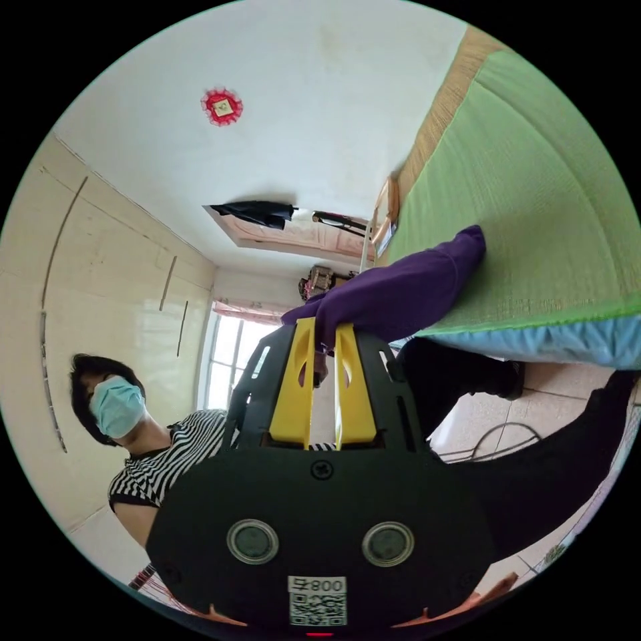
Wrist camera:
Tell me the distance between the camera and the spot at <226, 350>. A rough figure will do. approx. 3.6 m
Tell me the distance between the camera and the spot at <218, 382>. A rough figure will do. approx. 3.6 m
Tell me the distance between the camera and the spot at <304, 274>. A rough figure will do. approx. 3.1 m
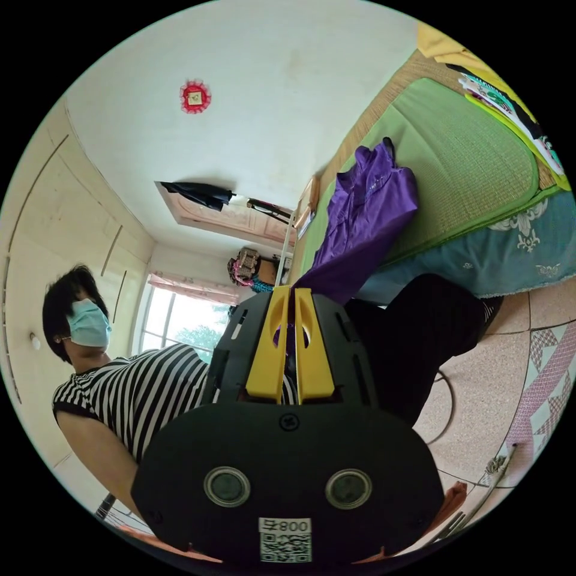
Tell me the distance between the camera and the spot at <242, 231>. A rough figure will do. approx. 2.4 m
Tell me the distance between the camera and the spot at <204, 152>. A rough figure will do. approx. 1.0 m
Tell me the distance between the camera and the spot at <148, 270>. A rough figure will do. approx. 2.8 m
